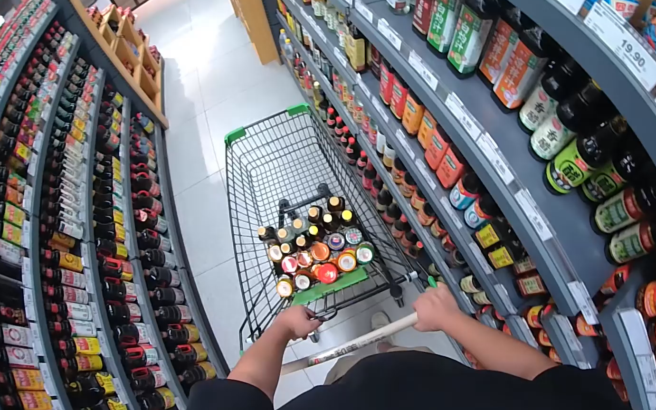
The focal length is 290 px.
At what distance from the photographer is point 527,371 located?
1.030 feet

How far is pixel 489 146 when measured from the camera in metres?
0.47

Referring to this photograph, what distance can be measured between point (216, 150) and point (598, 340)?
2.29 m

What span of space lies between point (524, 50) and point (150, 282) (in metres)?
1.80

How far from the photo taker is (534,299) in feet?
2.13

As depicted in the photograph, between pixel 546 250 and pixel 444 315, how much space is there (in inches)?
10.12

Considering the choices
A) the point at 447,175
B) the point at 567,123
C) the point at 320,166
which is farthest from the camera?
the point at 320,166

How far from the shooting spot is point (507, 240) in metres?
0.58

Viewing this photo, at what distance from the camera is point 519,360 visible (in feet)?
1.13

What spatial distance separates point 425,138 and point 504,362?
0.63 meters

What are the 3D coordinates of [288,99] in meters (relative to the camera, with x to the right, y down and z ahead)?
(-0.344, -0.860, 2.285)

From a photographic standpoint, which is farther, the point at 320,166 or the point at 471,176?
the point at 320,166

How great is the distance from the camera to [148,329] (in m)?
1.09

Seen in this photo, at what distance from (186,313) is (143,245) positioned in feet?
1.46

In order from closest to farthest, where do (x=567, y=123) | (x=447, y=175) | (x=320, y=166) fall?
(x=567, y=123) < (x=447, y=175) < (x=320, y=166)

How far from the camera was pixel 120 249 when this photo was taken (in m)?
1.20

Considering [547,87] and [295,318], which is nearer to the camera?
[547,87]

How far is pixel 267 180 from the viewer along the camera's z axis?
132.1cm

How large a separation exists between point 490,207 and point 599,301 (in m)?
0.37

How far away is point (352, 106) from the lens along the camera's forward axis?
4.146 ft

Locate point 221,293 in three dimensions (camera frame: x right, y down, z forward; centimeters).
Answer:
(-68.7, 56.3, 171.7)

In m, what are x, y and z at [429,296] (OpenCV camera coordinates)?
(0.224, 0.212, 0.611)
